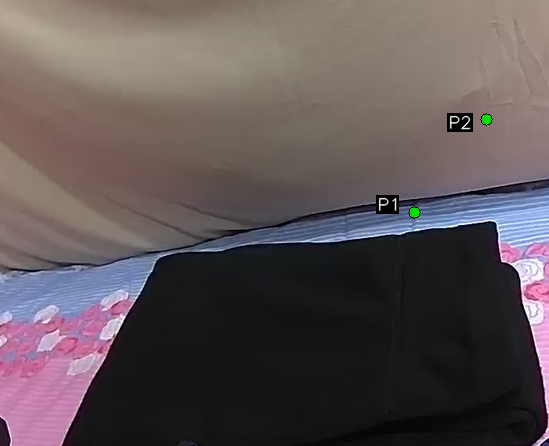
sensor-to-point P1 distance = 50.8 cm
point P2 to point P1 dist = 13.7 cm
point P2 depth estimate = 40.4 cm
